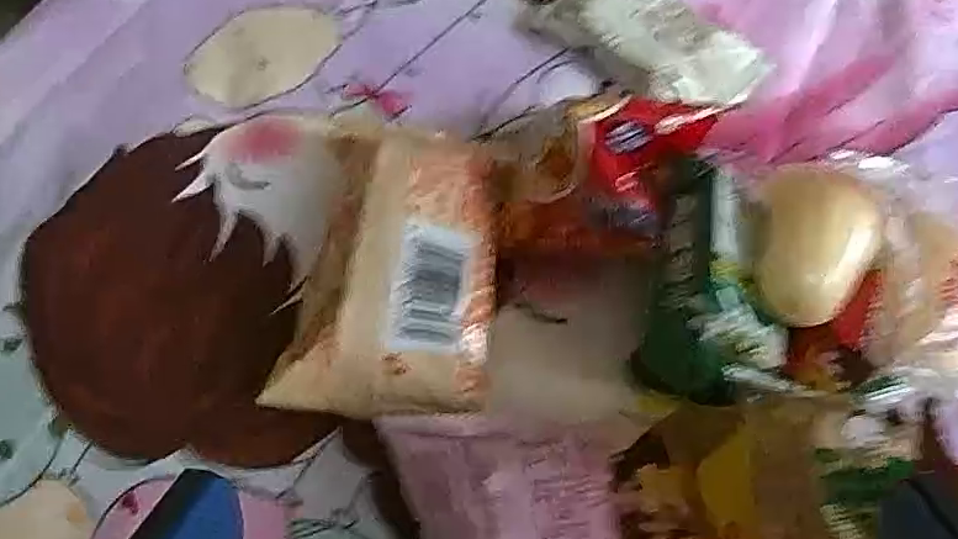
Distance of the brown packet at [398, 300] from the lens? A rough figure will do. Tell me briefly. Relative to the camera, the brown packet at [398, 300] sits at a depth of 8 in.
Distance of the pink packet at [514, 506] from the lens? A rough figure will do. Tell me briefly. Relative to the camera, the pink packet at [514, 506] sits at a depth of 7 in.
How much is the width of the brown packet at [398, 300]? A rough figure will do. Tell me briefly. Side to side, the width of the brown packet at [398, 300] is about 2 in.
